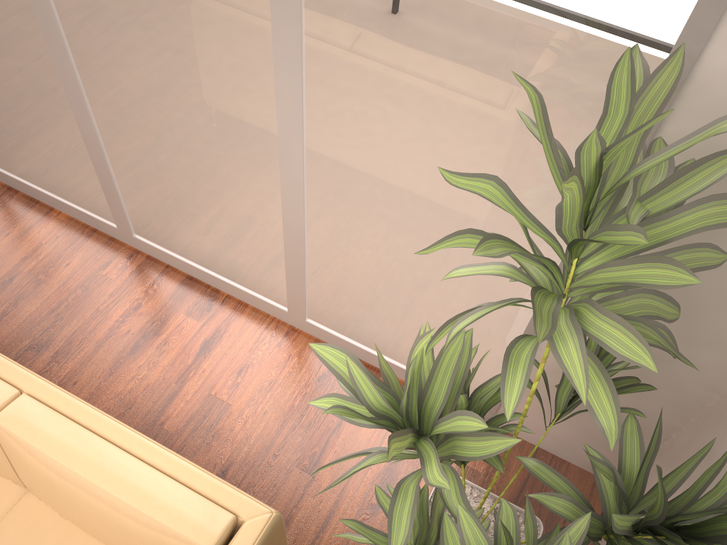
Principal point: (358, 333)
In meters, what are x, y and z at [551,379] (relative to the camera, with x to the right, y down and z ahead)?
(0.74, 0.18, 2.42)

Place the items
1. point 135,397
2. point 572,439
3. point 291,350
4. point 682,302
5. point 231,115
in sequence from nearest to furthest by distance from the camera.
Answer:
1. point 682,302
2. point 231,115
3. point 572,439
4. point 135,397
5. point 291,350

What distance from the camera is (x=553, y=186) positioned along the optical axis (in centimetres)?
174

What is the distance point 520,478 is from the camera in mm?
2754

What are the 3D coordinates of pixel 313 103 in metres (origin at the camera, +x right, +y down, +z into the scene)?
(-0.14, -0.71, 1.94)

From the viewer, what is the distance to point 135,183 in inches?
111

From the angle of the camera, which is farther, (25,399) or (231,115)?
(231,115)

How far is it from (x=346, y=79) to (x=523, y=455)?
180 centimetres

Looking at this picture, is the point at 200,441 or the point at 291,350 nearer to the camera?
the point at 200,441

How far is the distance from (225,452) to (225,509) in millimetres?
941

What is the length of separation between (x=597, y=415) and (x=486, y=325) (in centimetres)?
110

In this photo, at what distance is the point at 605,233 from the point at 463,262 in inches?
42.5

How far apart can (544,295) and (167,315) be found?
229cm

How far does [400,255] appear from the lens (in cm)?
229

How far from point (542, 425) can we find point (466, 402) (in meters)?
1.13

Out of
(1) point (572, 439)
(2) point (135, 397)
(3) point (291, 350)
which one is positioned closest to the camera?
(1) point (572, 439)

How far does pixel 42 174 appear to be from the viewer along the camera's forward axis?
3182mm

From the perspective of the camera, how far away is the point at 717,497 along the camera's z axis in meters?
1.31

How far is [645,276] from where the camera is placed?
106cm

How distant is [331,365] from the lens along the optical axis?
1.38 m

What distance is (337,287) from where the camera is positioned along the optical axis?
2645mm

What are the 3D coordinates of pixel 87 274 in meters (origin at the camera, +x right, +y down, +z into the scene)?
(-1.38, -0.30, 3.20)

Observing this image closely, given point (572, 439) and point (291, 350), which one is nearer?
point (572, 439)
